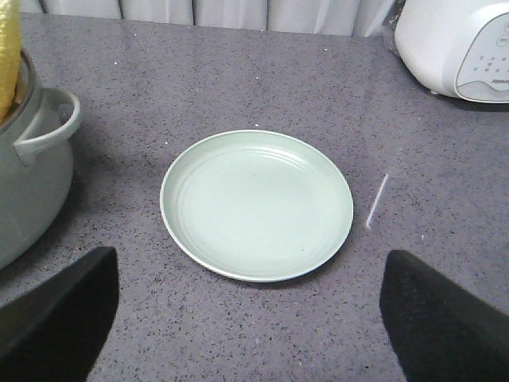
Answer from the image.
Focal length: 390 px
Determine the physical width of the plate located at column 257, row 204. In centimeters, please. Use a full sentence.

The span of the plate located at column 257, row 204 from edge to edge is 19.3 cm.

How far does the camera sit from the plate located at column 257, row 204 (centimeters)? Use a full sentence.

The distance from the camera to the plate located at column 257, row 204 is 42.2 cm.

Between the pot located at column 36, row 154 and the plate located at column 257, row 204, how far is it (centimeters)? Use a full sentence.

In the real scene, the plate located at column 257, row 204 and the pot located at column 36, row 154 are separated by 21.1 cm, point to point.

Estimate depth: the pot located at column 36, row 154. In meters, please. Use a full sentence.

In camera coordinates, the pot located at column 36, row 154 has a depth of 0.321 m.

